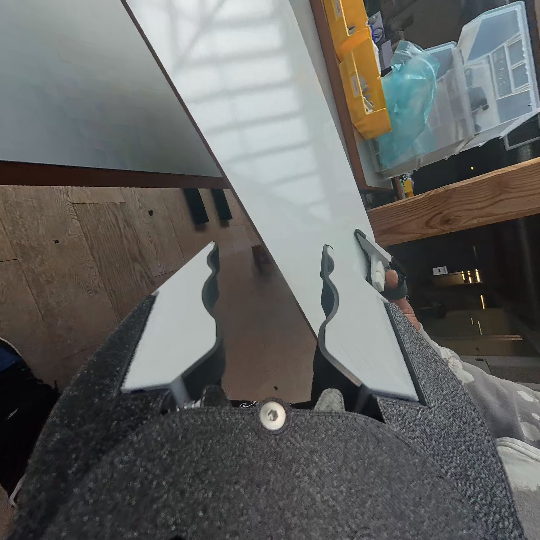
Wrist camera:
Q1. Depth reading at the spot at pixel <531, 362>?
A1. 3.80 m.

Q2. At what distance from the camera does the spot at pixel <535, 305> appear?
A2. 4.36 m.

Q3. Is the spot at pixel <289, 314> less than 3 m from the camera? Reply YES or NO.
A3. YES.

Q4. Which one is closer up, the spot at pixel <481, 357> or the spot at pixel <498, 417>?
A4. The spot at pixel <498, 417>.

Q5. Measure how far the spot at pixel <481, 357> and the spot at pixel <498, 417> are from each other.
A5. 5.48 m.

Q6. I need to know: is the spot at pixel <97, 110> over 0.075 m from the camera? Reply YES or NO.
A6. YES.

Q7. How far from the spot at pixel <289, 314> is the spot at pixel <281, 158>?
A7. 1.54 m.

